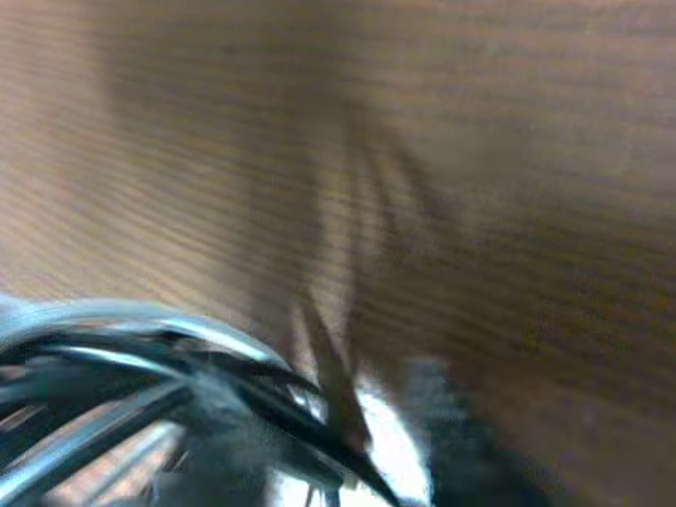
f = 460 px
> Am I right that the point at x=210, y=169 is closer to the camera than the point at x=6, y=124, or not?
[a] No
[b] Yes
b
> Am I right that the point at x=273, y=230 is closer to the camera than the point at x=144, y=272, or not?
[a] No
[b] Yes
b
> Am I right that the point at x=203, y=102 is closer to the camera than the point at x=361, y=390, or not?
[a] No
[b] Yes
a
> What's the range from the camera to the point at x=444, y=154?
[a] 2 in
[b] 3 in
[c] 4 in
c
